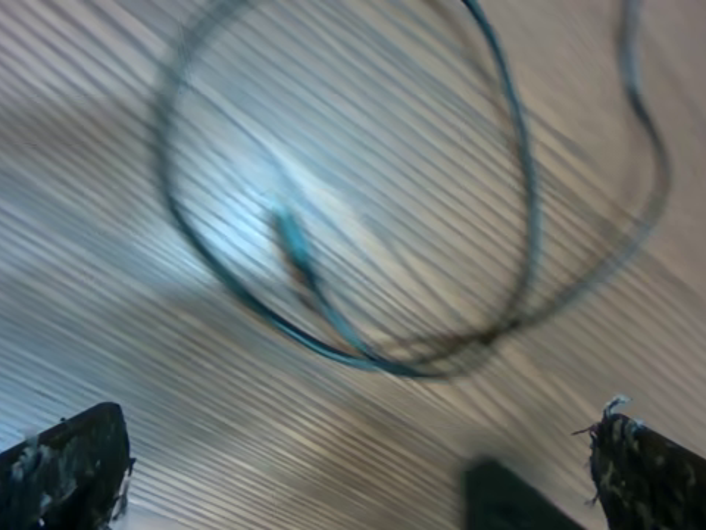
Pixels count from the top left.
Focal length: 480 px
Can you tell how far point (474, 205) is from the camera?
A) 136 mm
B) 71 mm
C) 259 mm
C) 259 mm
Point (97, 218) — depth?
A) 319 mm
B) 189 mm
B) 189 mm
Depth of point (346, 283) from the viewer?
A) 234 mm
B) 131 mm
A) 234 mm
What is the distance between the camera and point (155, 114)?
A) 686 mm
B) 192 mm
C) 363 mm
B) 192 mm
